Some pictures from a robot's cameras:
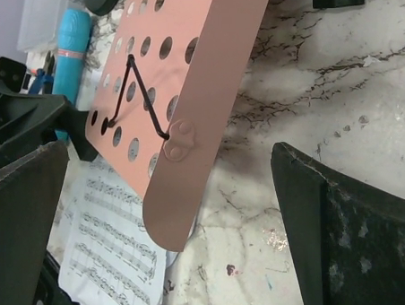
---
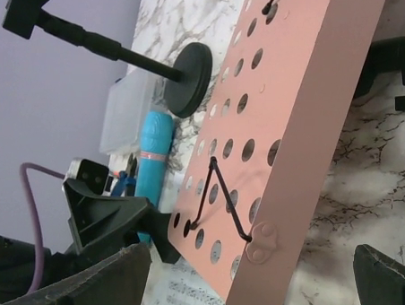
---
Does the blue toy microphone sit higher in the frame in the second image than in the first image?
no
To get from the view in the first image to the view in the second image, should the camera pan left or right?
left
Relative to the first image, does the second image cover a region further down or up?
up
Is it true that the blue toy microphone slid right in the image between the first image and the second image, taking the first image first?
yes
